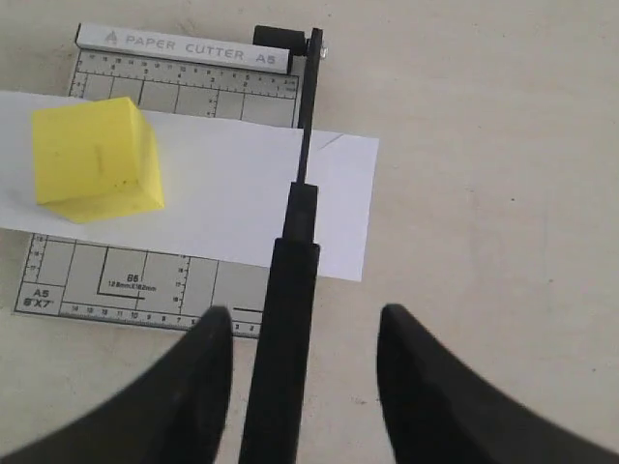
Hooking the yellow cube at <95, 149> and towing it leftward across the picture would take it which way, toward the centre or away from the centre?
Answer: Away from the centre
If a tag for the gripper must sit beside it facing away from the yellow cube at <95, 149>, should it go on the gripper's right or left side?
Answer: Right
